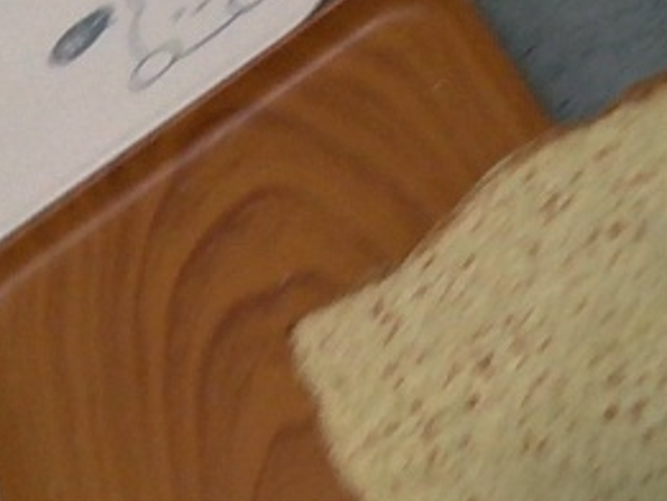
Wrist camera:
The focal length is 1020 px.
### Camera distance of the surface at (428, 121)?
Approx. 305 mm

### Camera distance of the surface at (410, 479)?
Approx. 237 mm

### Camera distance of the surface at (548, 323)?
Approx. 227 mm

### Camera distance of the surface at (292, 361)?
Approx. 293 mm

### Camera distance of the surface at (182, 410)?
Approx. 306 mm

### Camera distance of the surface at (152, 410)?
Approx. 311 mm

